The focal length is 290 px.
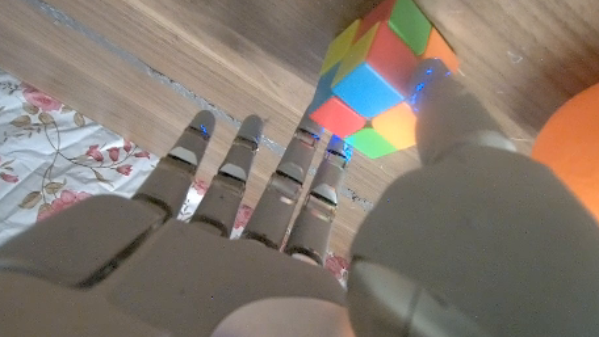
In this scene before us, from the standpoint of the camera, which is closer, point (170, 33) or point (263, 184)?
point (170, 33)

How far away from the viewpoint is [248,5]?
0.18 m

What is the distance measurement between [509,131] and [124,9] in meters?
0.28

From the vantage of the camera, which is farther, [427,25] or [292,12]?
[292,12]

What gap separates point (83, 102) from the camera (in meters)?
0.41

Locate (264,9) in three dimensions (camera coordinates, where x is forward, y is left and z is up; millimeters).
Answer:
(176, 21, 88)

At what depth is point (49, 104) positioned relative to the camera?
450mm

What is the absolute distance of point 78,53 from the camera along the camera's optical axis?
0.30 metres

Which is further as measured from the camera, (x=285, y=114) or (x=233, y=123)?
(x=233, y=123)

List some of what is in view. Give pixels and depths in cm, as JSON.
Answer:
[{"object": "cube", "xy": [378, 67], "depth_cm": 11.7}]

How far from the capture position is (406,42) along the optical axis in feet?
0.41

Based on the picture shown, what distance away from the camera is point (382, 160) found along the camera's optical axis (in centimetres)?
26.4

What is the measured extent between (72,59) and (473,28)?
0.38 m

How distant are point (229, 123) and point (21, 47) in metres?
0.28

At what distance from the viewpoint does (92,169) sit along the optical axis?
45.7cm

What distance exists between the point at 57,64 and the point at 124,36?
0.17 meters

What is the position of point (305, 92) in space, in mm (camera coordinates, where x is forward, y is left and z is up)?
(225, -4, 54)

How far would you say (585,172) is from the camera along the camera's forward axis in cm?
12.2
